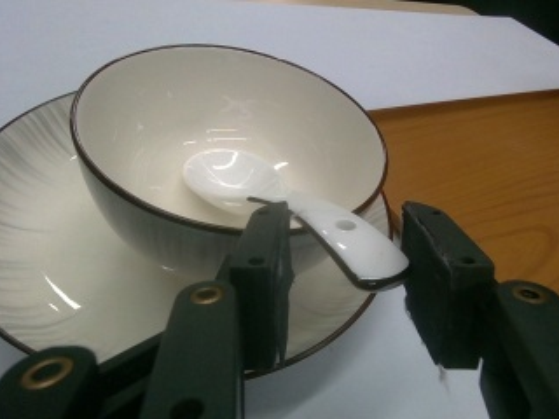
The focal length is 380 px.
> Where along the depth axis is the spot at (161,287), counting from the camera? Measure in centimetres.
16.4 cm
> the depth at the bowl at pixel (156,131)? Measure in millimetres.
174 mm
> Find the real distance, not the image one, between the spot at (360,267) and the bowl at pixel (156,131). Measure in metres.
0.129 m
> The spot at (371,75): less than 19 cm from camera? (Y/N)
N
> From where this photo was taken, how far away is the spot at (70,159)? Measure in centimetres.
19.5 cm
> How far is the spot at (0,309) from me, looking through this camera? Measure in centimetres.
13.0 cm
